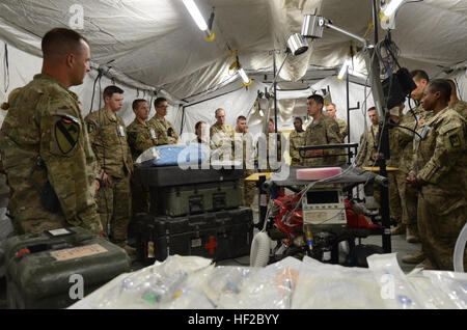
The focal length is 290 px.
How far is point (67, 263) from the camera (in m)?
0.903
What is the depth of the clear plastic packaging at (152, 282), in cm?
67.0
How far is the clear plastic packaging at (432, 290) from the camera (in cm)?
64.6
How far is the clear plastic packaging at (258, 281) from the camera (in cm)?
70.3
